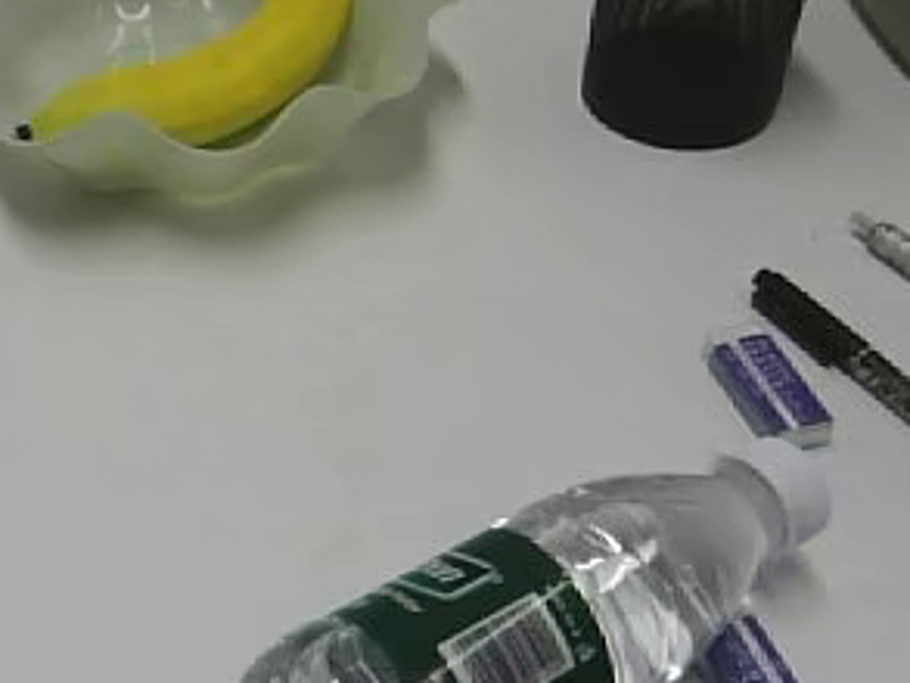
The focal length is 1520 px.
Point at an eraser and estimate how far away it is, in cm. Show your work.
Location: (753, 367)
Opposite edges: (727, 333), (809, 446)
Size in pixels = √((809 − 727)² + (446 − 333)²) = 140 px
Real size ≈ 4.8 cm
Depth = focal length × real size / size in pixels = 1520 × 4.8 / 140 = 52.1 cm
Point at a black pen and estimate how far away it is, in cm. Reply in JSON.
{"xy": [781, 299], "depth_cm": 52.4}
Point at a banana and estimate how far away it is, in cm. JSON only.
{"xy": [206, 94], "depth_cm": 57.2}
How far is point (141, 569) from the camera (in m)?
0.45
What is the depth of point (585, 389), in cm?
50.5
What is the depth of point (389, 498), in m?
0.47
